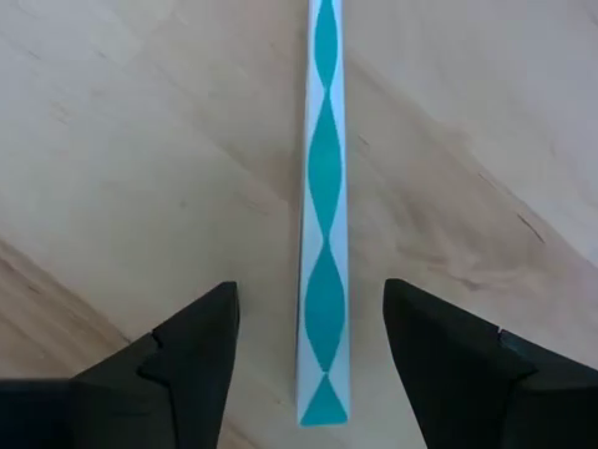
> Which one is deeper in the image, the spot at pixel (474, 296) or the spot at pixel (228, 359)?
In this photo, of the spot at pixel (228, 359) and the spot at pixel (474, 296), the more distant one is the spot at pixel (474, 296).
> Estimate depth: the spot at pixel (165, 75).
The spot at pixel (165, 75) appears at a camera distance of 10.3 cm.
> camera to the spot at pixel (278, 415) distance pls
In this image, the depth of the spot at pixel (278, 415) is roughly 11.3 cm.
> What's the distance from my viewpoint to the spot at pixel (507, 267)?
Seen from the camera, the spot at pixel (507, 267) lies at a depth of 12.2 cm.
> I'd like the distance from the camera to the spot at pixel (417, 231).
The spot at pixel (417, 231) lies at roughly 11.7 cm from the camera.
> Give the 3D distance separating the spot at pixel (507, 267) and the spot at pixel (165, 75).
The real-world distance between the spot at pixel (507, 267) and the spot at pixel (165, 75) is approximately 11.1 cm.
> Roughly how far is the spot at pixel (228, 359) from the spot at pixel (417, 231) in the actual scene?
The straight-line distance between the spot at pixel (228, 359) and the spot at pixel (417, 231) is 6.3 cm.
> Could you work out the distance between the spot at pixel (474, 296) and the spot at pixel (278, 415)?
The estimated distance from the spot at pixel (278, 415) to the spot at pixel (474, 296) is 6.6 cm.
